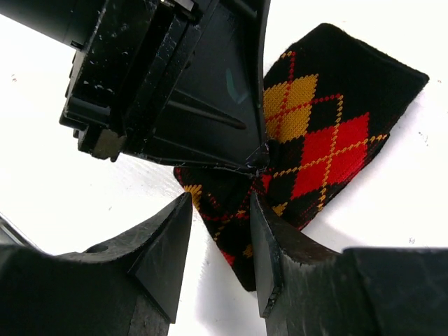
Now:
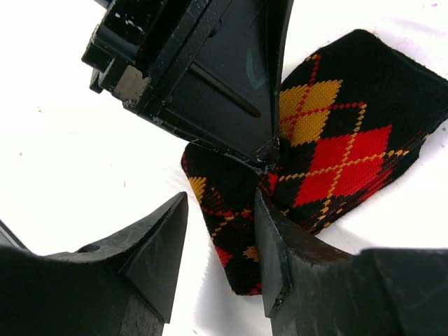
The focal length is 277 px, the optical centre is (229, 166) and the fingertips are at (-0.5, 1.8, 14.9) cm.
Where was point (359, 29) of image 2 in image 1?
[325, 23]
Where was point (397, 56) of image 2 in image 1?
[363, 47]
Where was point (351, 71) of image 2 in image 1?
[325, 64]
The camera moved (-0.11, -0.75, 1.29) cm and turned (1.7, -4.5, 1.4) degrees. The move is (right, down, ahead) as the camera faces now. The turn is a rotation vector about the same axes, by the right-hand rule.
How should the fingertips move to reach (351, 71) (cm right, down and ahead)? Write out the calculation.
Same point in image 1: (325, 64)
Lens distortion: small
Corrected for the turn = (325, 64) rotated by (-1.7, 4.5, -1.4) degrees = (346, 68)
Shift in x = 346 - 351 = -5 px, too small to triangulate
Estimated depth ≈ 15.1 cm
Right of the camera = (x - centre x) · depth / focal length = (351 - 229) · 15.1 / 277 = 6.7 cm
Down from the camera = (y - centre y) · depth / focal length = (71 - 166) · 15.1 / 277 = -5.2 cm
From the fingertips = (right, down, depth) - fingertips = (6.7, -5.2, 15.1) - (-0.5, 1.8, 14.9) = (7.2, -7.0, 0.2) cm
Would the fingertips close on that exact spot? no
